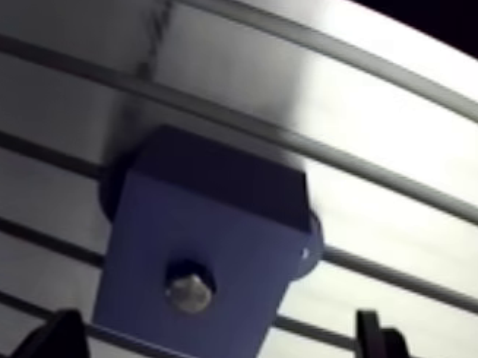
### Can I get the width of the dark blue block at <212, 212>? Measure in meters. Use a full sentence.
Width-wise, the dark blue block at <212, 212> comes in at 0.073 m.

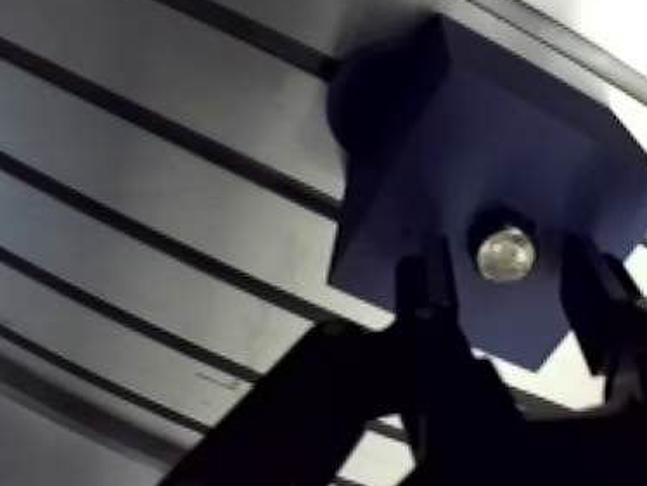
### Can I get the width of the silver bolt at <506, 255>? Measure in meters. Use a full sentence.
Width-wise, the silver bolt at <506, 255> comes in at 0.017 m.

